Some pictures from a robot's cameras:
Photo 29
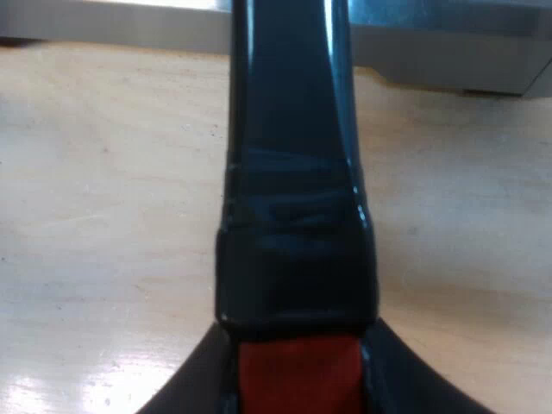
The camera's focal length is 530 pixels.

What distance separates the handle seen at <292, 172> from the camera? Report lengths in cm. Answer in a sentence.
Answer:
Relative to the camera, the handle seen at <292, 172> sits at a depth of 9.2 centimetres.
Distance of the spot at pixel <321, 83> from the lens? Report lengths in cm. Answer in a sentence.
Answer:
The spot at pixel <321, 83> sits 9.6 centimetres from the camera.
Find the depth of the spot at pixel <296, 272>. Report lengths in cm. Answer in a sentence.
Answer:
The spot at pixel <296, 272> lies at roughly 8.8 centimetres from the camera.
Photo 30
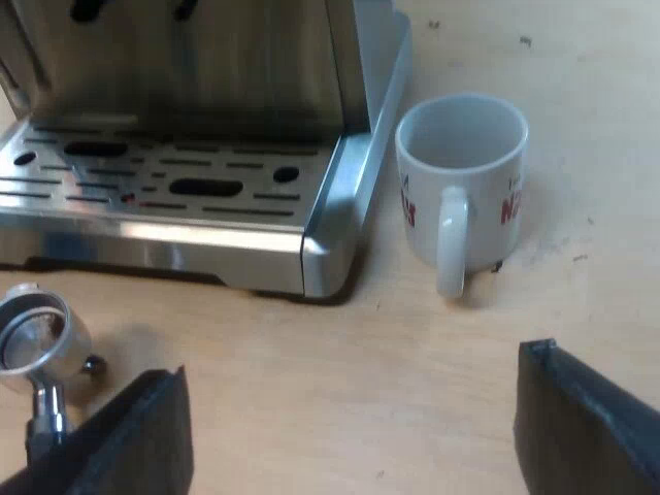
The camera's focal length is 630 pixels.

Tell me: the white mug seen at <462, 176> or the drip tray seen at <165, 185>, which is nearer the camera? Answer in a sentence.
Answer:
Looking at the white mug seen at <462, 176> and the drip tray seen at <165, 185>, the camera sits closer to the white mug.
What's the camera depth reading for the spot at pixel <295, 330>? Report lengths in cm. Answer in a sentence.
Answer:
Relative to the camera, the spot at pixel <295, 330> sits at a depth of 42.5 centimetres.
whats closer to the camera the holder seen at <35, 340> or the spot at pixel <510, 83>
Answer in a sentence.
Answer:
Checking the holder seen at <35, 340> against the spot at pixel <510, 83>, the one with less depth is the holder seen at <35, 340>.
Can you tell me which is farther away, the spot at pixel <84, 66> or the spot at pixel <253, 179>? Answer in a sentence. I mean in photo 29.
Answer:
Checking the spot at pixel <84, 66> against the spot at pixel <253, 179>, the farther from the camera turns out to be the spot at pixel <84, 66>.
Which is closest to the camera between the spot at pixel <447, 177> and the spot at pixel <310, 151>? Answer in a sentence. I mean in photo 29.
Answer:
Comparing the spot at pixel <447, 177> and the spot at pixel <310, 151>, the smaller distance from the camera belongs to the spot at pixel <310, 151>.
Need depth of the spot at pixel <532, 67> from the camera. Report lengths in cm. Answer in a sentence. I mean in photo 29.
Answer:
Looking through the camera, the spot at pixel <532, 67> is about 20.0 centimetres away.
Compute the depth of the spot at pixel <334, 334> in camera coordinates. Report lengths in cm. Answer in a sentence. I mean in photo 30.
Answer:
The range from the camera to the spot at pixel <334, 334> is 41.8 centimetres.
